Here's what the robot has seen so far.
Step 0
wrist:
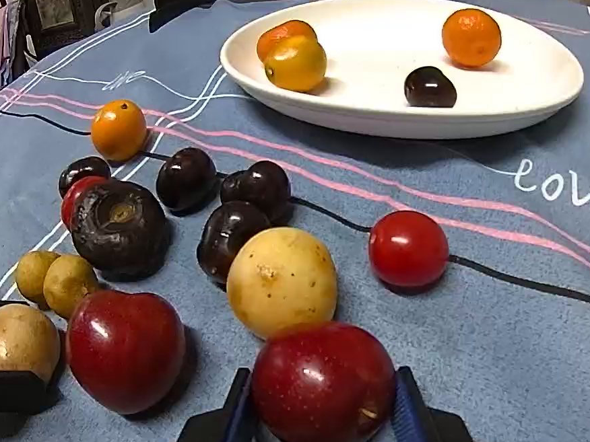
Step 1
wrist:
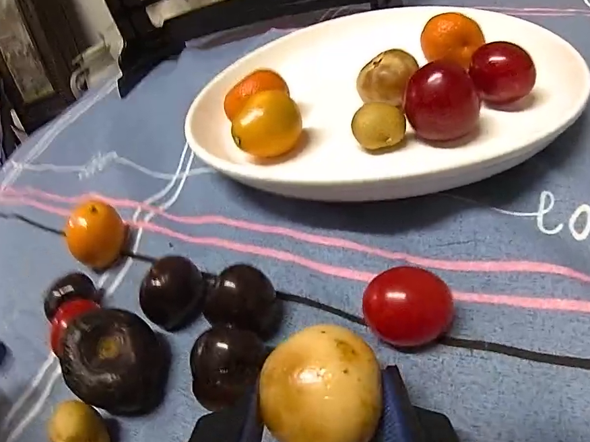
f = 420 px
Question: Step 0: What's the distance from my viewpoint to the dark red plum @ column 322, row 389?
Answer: 99 mm

